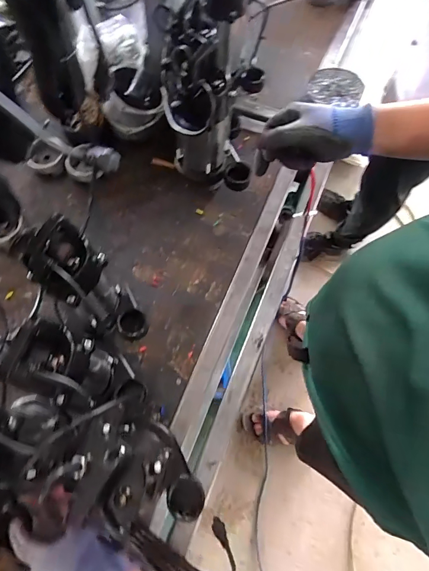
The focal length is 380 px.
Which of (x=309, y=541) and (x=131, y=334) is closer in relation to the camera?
(x=131, y=334)

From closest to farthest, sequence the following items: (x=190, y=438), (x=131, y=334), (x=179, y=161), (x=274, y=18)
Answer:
(x=131, y=334), (x=179, y=161), (x=274, y=18), (x=190, y=438)

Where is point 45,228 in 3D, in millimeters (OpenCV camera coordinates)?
(-223, -76, 465)

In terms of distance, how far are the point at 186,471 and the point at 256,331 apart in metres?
0.271

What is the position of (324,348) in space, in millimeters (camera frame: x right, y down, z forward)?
(123, 70, 461)

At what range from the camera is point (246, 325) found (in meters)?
1.352

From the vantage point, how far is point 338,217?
1635 millimetres

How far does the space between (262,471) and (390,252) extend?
113.8 cm

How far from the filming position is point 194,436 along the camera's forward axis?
1255mm

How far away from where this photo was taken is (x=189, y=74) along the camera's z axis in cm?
59.1

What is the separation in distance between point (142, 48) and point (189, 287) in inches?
22.84

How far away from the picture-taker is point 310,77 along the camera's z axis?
0.931 metres

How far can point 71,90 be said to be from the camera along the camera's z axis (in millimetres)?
435

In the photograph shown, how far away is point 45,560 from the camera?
1.575 feet

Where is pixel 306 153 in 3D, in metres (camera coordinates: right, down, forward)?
(0.122, -0.182, 0.516)

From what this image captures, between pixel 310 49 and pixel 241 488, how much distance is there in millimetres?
1360

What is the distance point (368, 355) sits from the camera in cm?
38.4

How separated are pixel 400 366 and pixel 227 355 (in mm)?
994

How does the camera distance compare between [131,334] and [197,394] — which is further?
[197,394]

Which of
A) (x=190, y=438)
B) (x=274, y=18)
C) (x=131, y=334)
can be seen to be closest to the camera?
(x=131, y=334)

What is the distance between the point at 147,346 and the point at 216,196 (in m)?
0.357

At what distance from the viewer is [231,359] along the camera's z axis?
1.327m
